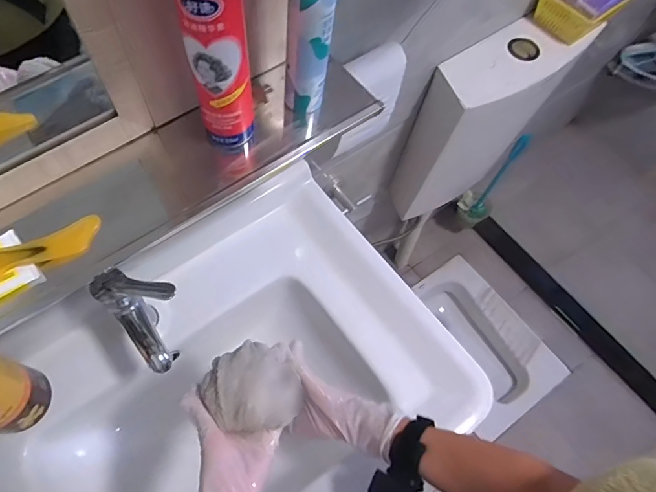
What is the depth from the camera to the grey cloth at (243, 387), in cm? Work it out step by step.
Edges: (196, 390), (303, 390)
Real span across the view: about 12.1 cm
Span in the image = 303 - 196 = 107 px
Focal length: about 430 px
Depth = focal length * real span / span in the image = 430 * 12.1 / 107 = 48.6 cm
